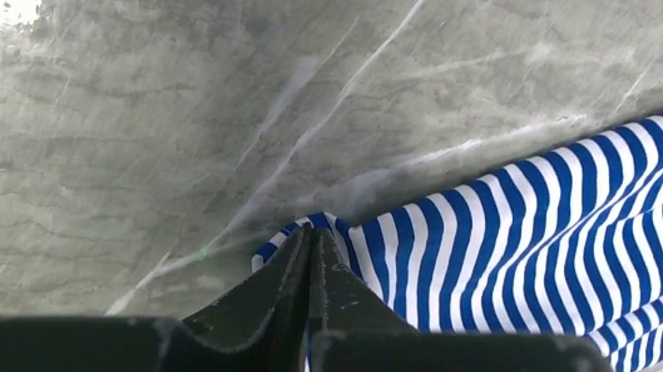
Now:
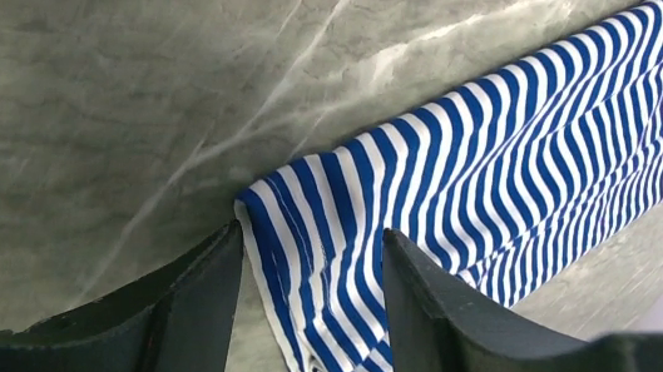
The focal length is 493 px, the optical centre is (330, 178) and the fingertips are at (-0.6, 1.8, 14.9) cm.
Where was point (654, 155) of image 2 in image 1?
out of view
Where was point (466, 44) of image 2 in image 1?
[464, 167]
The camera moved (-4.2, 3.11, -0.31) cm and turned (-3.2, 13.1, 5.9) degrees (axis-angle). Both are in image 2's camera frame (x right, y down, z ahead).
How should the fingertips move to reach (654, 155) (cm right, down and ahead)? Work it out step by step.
Match in image 1: out of view, so can't triangulate
Depth by eye: about 29.6 cm
Right of the camera: about 19.8 cm
Down from the camera: about -1.4 cm
From the fingertips = (right, down, depth) - fingertips = (19.8, -1.4, 29.6) - (-0.6, 1.8, 14.9) = (20.4, -3.2, 14.7) cm
Would the fingertips close on that exact spot? no
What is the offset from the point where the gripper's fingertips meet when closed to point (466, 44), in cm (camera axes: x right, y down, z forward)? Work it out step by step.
Match in image 1: (464, 167)
Lens distortion: small
With the camera's turn undone = (464, 167) rotated by (3.2, -13.1, -5.9) degrees = (345, 133)
Parallax in x = 345 - 466 = -121 px
Pixels from centre = 345 - 330 = 15 px
Depth = (focal length * move right - pixels from centre * move ahead) / parallax = (493 * (-4.2) - 15 * (-0.31)) / (-121) = (-2070.6 - (-4.65)) / (-121) = -2065.95 / (-121) = 17.1 cm
Right of the camera = (x - centre x) * depth / focal length = (466 - 330) * 17.1 / 493 = 4.7 cm
Down from the camera = (y - centre y) * depth / focal length = (44 - 178) * 17.1 / 493 = -4.6 cm
From the fingertips = (right, down, depth) - fingertips = (4.7, -4.6, 17.1) - (-0.6, 1.8, 14.9) = (5.3, -6.4, 2.2) cm
Would the fingertips close on that exact spot? no
